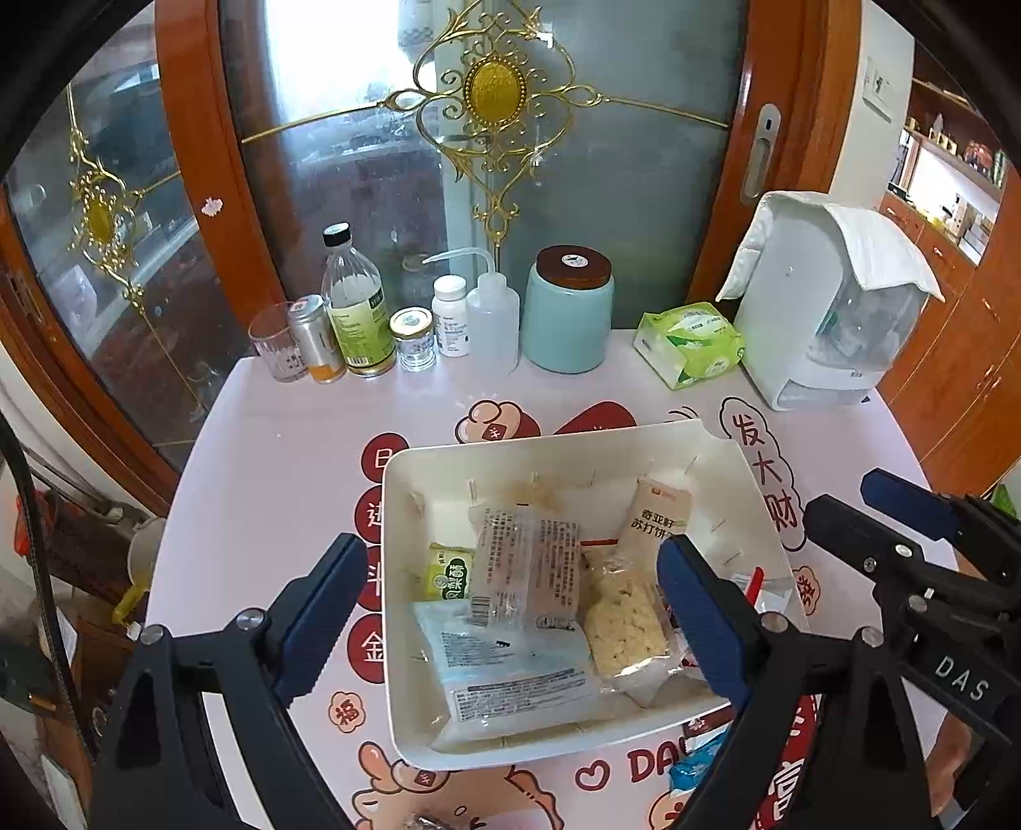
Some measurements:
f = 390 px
the mint-green canister at (568, 298) grasp width: 10.1 centimetres
depth at the mint-green canister at (568, 298): 40.2 centimetres
the small can at (306, 318) observed depth: 40.7 centimetres
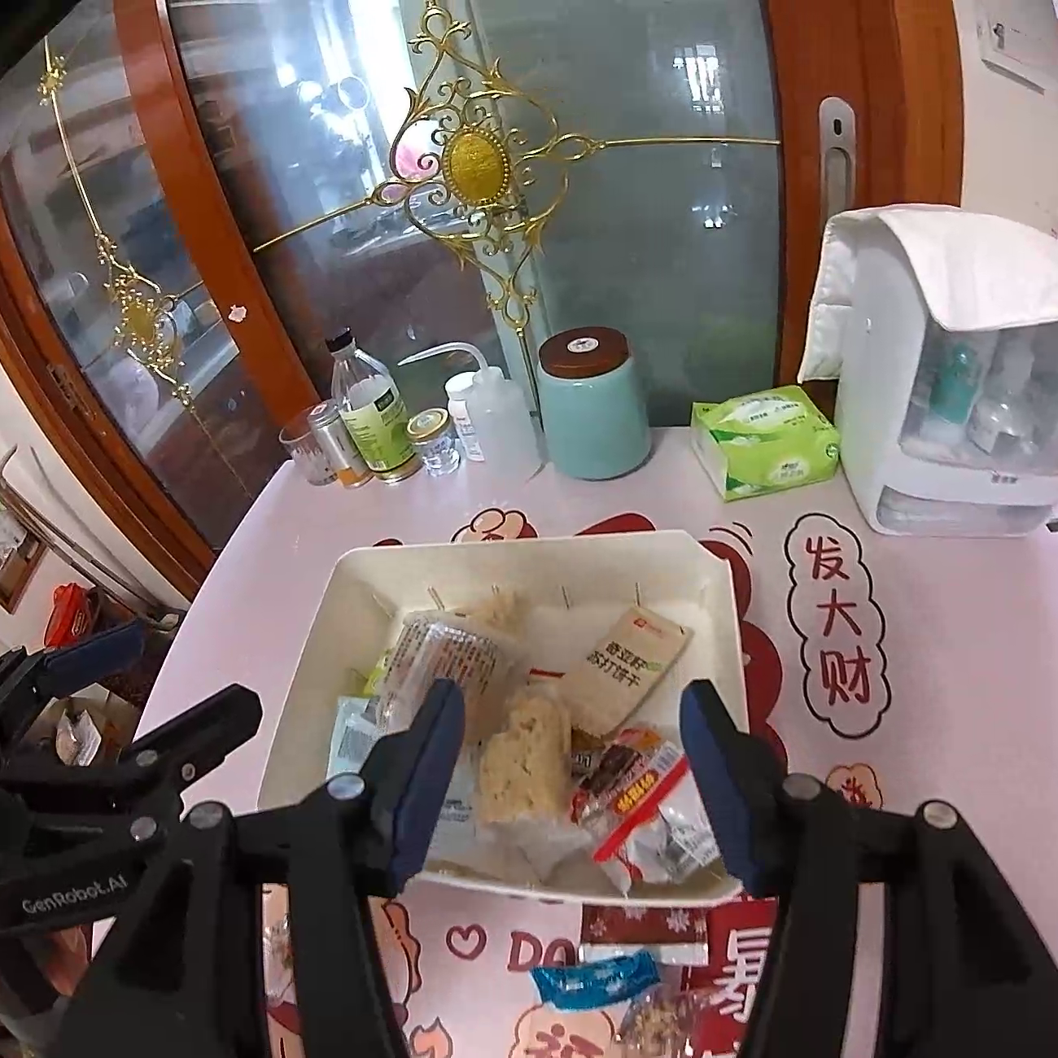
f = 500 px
the teal canister at (590, 387) grasp width: 10.2 centimetres
depth at the green tissue pack at (757, 442): 43.0 centimetres
the blue packet at (590, 985) observed depth: 21.9 centimetres
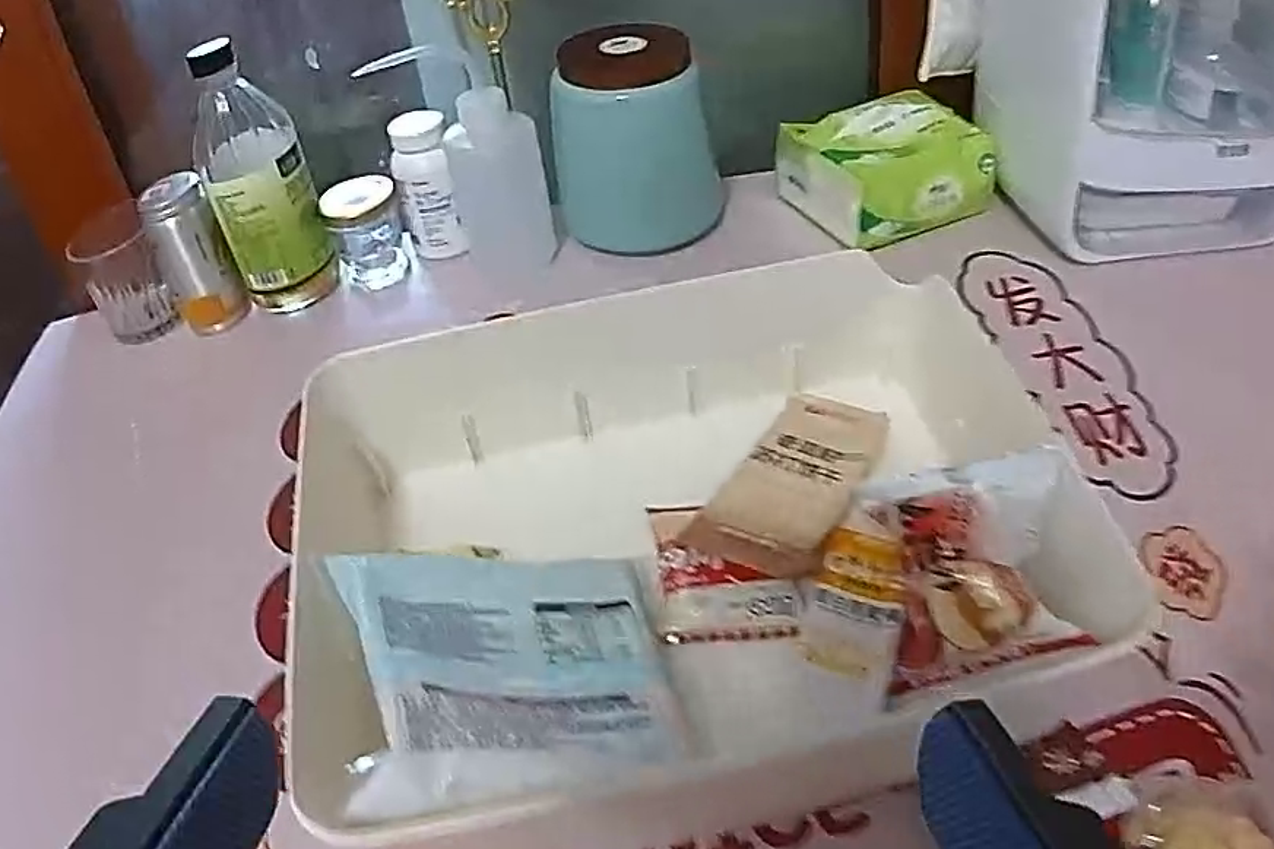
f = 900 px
depth at the white storage bin at (539, 439): 48.0 centimetres
the teal canister at (637, 176) observed depth: 55.4 centimetres
